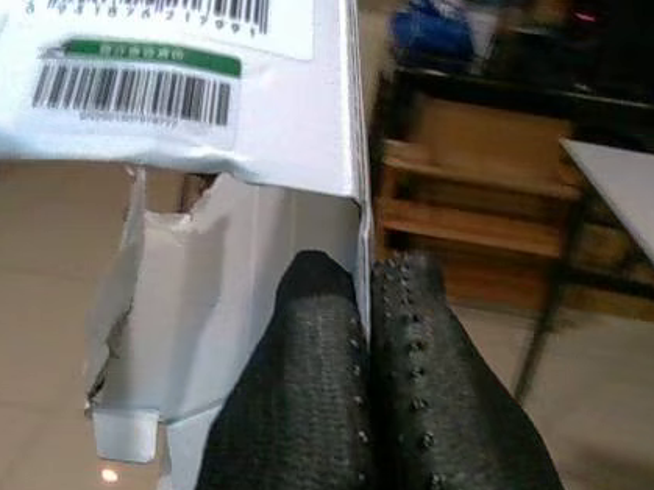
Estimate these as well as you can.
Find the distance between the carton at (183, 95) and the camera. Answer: The carton at (183, 95) sits about 90 millimeters away.
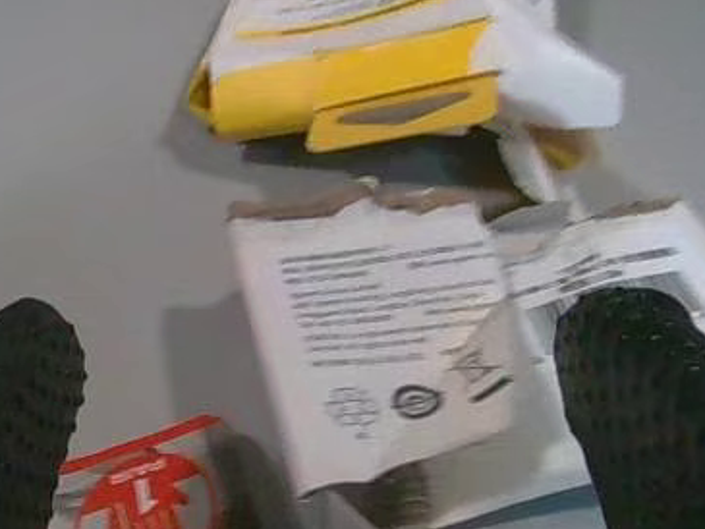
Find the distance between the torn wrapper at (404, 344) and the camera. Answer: The torn wrapper at (404, 344) sits about 145 millimeters away.
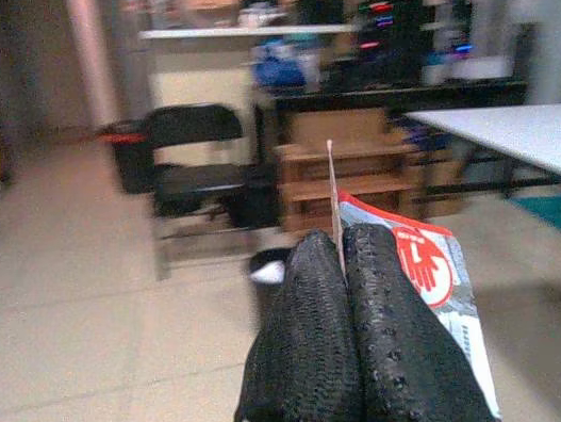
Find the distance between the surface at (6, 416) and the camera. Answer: The surface at (6, 416) sits about 1036 millimeters away.
